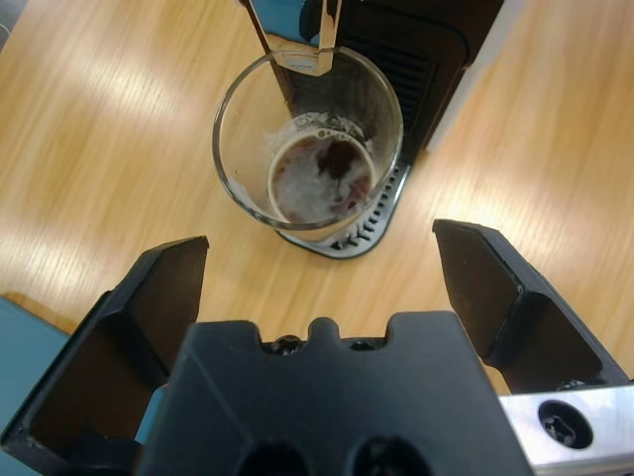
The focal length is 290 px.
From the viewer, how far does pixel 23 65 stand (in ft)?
0.854

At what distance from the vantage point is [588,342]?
0.061 m

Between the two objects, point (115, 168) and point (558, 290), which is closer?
point (558, 290)

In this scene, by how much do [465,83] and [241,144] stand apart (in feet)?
0.324

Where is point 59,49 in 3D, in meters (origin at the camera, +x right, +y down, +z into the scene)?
(-0.240, -0.190, 0.257)

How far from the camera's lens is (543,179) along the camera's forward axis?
203 millimetres

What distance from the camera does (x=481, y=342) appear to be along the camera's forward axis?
0.288 feet

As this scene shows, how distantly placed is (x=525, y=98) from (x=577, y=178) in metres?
0.067

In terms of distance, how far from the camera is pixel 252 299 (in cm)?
21.9

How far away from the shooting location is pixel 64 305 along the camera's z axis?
9.24 inches

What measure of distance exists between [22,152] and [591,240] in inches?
18.06

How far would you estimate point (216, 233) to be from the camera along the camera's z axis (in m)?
0.226

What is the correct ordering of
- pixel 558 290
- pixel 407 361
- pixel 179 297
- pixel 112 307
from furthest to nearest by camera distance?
pixel 558 290
pixel 179 297
pixel 112 307
pixel 407 361

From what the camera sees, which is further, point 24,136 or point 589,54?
point 24,136

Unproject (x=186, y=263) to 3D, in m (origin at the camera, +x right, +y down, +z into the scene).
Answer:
(-0.047, 0.002, 0.102)

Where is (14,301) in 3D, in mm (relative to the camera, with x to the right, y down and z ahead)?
(-259, 37, 240)

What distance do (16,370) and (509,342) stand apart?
348mm

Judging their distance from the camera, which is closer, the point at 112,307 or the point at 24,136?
the point at 112,307

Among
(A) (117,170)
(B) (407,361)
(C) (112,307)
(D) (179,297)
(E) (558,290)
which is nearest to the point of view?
(B) (407,361)

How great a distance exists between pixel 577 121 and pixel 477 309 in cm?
20.7

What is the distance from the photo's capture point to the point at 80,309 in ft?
0.764

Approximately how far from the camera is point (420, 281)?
0.679 ft

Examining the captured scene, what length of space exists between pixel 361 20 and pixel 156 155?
203 millimetres
